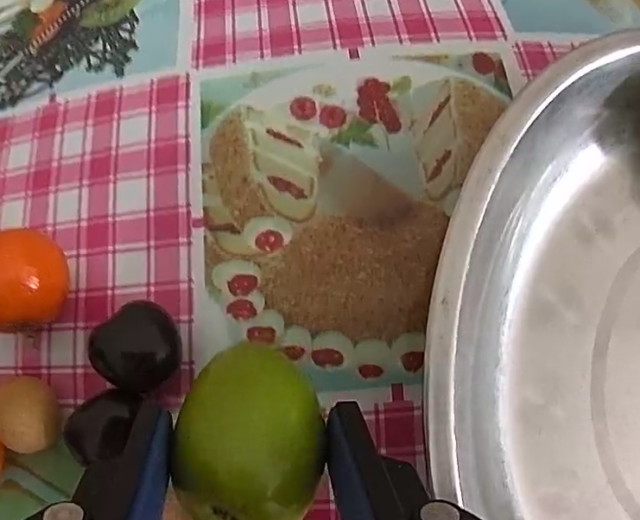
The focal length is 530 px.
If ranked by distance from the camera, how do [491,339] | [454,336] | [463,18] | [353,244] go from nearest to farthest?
[454,336]
[491,339]
[353,244]
[463,18]

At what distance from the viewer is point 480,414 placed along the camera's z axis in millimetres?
135

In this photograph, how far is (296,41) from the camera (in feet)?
0.61

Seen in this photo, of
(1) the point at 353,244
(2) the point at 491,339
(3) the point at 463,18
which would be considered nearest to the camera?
(2) the point at 491,339

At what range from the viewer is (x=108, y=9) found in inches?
7.95

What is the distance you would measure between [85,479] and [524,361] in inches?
4.85

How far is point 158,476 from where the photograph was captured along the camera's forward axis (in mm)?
97

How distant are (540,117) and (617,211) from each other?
1.95 inches

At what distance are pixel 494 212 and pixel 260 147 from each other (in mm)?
82

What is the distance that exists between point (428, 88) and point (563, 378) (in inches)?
4.17

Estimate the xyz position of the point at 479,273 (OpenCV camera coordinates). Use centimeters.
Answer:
(4.2, 0.3, 13.4)

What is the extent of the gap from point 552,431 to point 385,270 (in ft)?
0.24

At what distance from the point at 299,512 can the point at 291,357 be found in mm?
55

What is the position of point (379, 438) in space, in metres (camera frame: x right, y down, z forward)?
(0.018, 0.051, 0.148)

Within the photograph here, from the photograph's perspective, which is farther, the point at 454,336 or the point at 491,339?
the point at 491,339

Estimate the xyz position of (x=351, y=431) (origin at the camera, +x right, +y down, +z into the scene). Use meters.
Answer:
(0.007, 0.035, 0.106)

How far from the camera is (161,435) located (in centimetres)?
10.5

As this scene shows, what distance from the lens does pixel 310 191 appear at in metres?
0.17

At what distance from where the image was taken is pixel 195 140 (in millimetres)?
179

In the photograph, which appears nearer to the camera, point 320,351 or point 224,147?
point 320,351

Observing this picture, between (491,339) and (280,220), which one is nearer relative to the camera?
(491,339)

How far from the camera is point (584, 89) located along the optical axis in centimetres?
14.5

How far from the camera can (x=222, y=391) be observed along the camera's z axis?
11.2 centimetres
